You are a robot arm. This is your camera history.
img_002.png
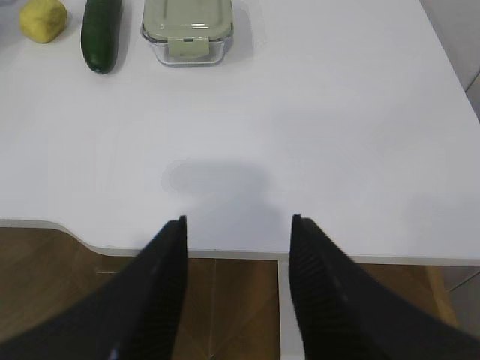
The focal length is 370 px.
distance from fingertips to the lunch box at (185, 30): 348 mm
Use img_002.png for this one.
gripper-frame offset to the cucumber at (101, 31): 157 mm to the left, 36 mm up, 377 mm forward
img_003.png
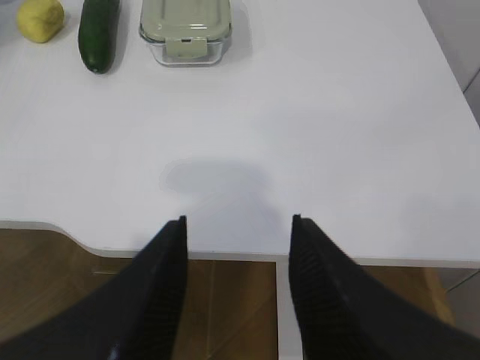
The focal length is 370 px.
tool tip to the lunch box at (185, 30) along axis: 341 mm
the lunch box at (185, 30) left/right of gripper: left
